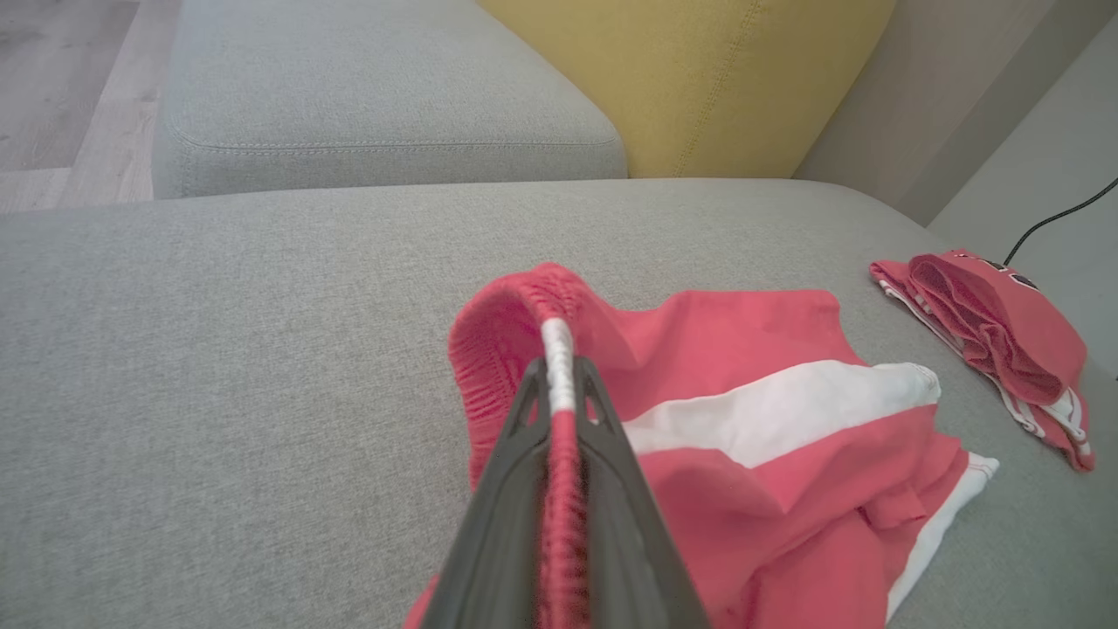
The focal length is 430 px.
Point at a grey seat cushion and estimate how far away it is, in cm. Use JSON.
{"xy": [332, 93], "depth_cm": 44.9}
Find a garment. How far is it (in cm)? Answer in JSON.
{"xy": [813, 486], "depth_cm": 17.5}
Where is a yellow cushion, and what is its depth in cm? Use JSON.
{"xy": [716, 77], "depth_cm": 54.1}
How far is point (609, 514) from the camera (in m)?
0.066
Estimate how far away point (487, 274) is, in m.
0.265
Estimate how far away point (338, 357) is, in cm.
20.3
